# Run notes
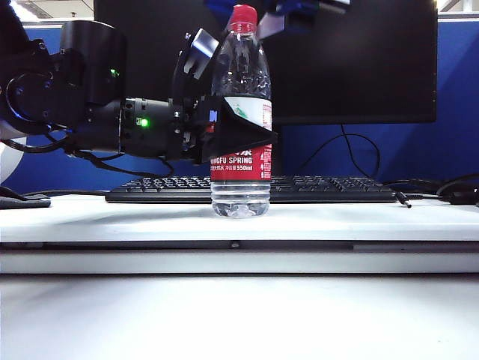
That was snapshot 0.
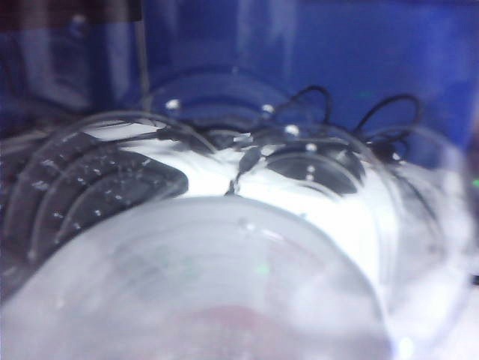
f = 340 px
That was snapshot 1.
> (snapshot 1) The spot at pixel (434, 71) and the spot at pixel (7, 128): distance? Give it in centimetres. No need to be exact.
59 centimeters
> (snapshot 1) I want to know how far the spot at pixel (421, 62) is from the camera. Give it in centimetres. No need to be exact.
49 centimeters
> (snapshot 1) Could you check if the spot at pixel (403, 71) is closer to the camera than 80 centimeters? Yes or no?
yes
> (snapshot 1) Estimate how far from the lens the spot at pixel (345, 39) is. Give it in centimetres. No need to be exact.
51 centimeters
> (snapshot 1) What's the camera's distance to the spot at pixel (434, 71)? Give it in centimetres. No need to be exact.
49 centimeters
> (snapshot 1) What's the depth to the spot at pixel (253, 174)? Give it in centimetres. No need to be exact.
36 centimeters
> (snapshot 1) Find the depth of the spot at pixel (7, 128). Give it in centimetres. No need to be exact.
44 centimeters
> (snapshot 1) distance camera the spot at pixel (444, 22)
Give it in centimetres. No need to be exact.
46 centimeters
